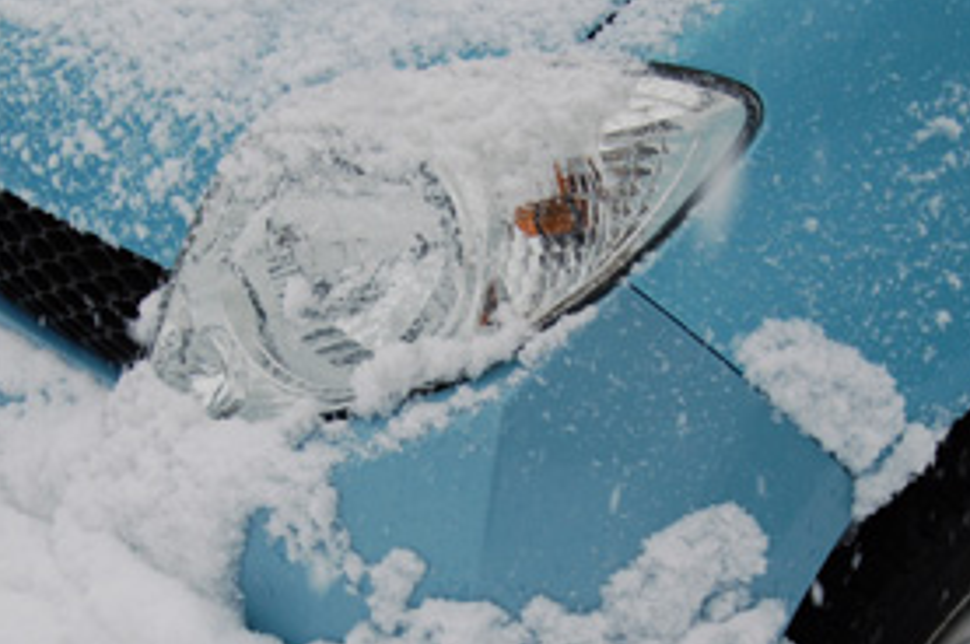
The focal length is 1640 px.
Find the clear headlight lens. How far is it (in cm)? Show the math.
Position in the image: (432, 218)
Endpoints: (159, 330), (747, 92)
Apparent span = √((747 − 159)² + (330 − 92)²) = 634 px
True span ≈ 46.4 cm
Distance from the camera = focal length × true span / apparent span = 1640 × 46.4 / 634 = 120.0 cm
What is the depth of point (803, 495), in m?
1.242
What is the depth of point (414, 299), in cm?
118.9
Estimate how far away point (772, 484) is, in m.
1.224
